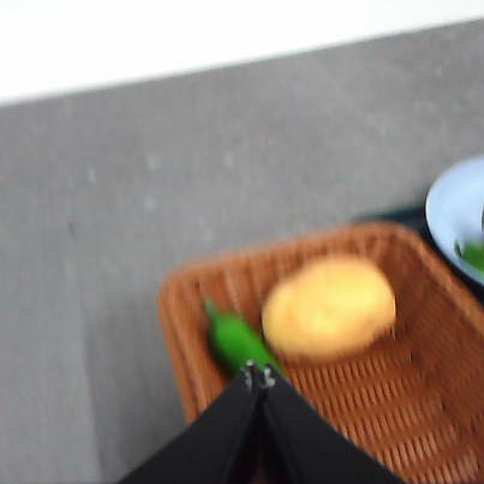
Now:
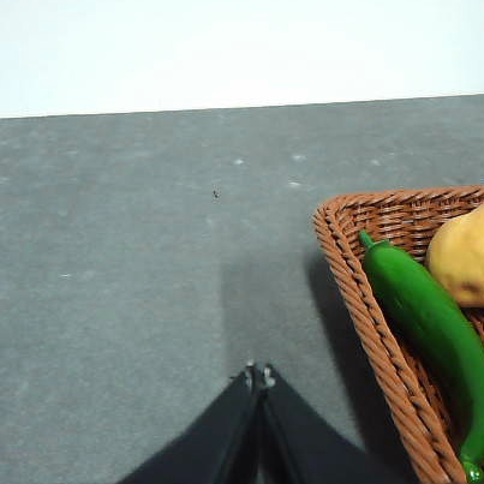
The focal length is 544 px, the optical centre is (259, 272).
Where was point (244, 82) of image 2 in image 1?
[87, 62]
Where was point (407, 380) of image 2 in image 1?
out of view
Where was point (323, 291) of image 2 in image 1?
hidden
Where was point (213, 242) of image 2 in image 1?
[73, 295]
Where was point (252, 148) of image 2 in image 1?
[105, 153]
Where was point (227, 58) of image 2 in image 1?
[63, 40]
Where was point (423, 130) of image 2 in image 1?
[274, 107]
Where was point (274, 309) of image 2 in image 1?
[136, 374]
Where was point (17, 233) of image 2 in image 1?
out of view
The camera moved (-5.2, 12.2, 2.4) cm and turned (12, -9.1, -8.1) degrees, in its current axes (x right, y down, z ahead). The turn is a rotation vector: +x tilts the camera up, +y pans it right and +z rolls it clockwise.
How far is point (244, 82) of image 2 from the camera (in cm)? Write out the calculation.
In image 1: (87, 62)
Lens distortion: small
Without the rotation = (87, 62) rotated by (-12, 9.1, 8.1) degrees = (206, 175)
Parallax in y = 175 - 82 = 93 px
Pixels from centre = 175 - 272 = -97 px
Depth = (focal length * move down - pixels from centre * move ahead) / parallax = (544 * 12.2 - (-97) * 2.4) / 93 = (6636.8 - (-232.8)) / 93 = 6869.6 / 93 = 73.9 cm
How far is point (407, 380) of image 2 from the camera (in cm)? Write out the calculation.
In image 1: out of view, so can't triangulate
Depth by eye ~ 21.4 cm
